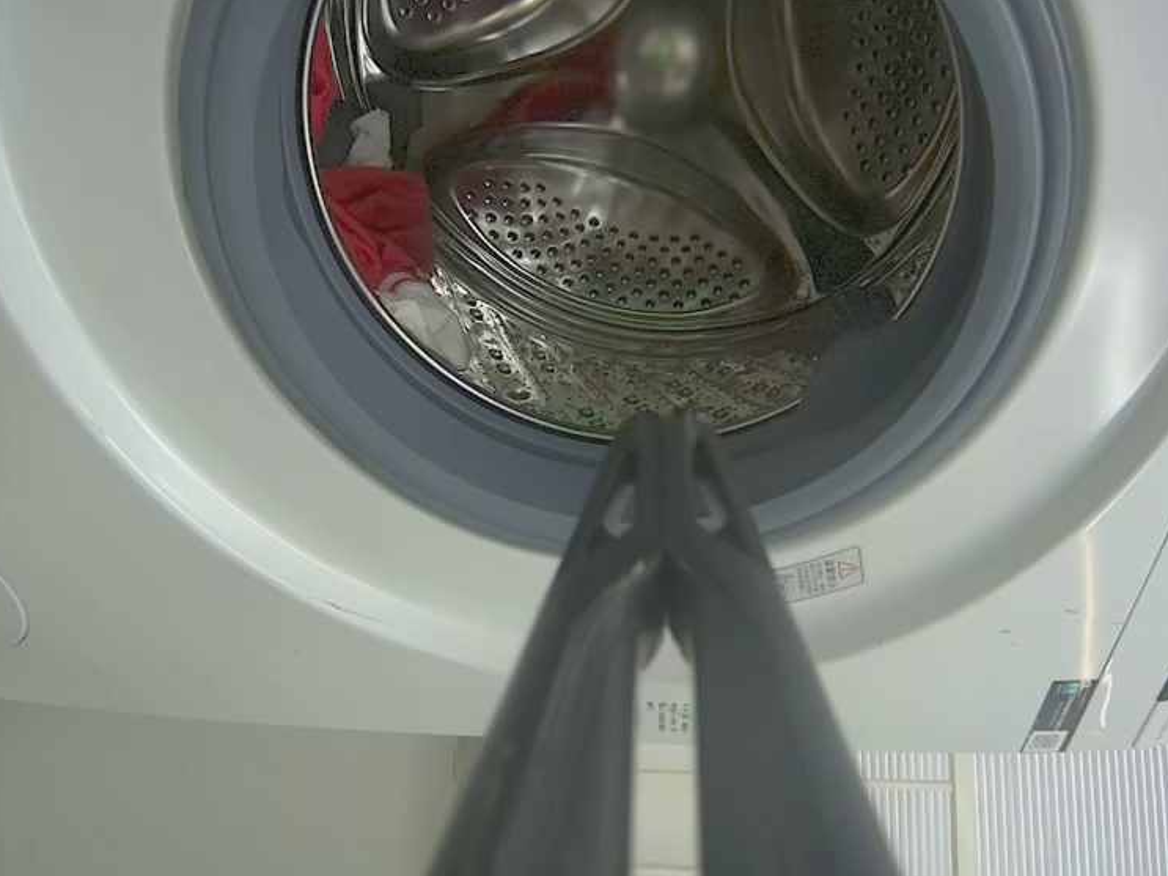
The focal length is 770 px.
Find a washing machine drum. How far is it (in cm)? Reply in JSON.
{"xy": [624, 164], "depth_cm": 68.8}
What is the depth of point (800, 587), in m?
0.39
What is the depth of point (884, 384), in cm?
37.2
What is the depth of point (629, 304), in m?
0.76
